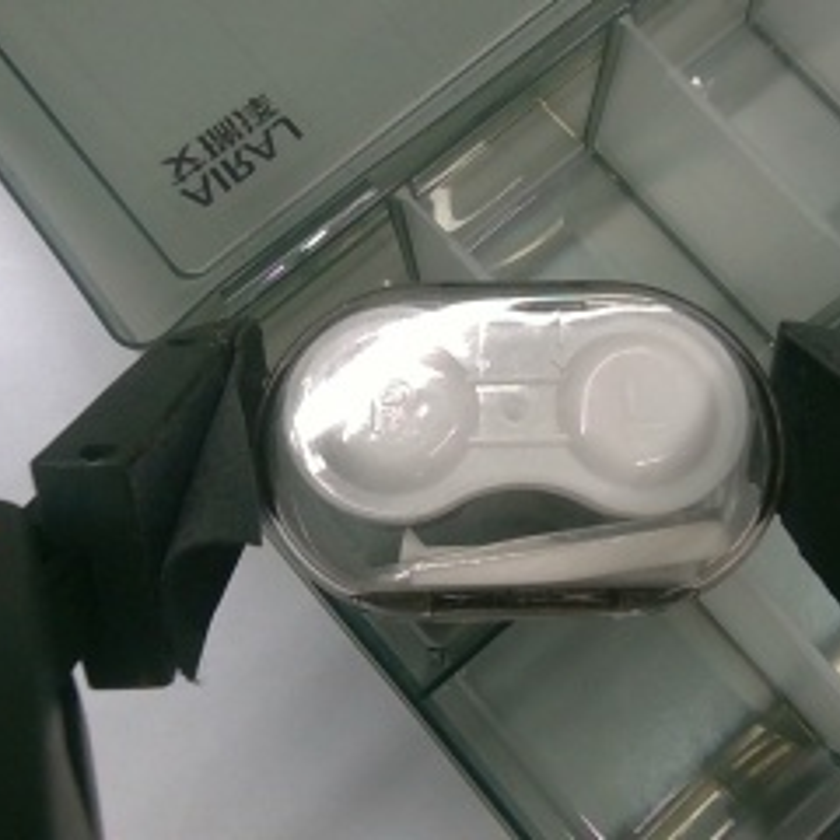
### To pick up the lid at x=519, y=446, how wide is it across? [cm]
About 3.6cm.

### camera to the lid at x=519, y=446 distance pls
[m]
Somewhere near 0.083m.

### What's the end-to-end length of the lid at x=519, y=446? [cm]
About 5.9cm.

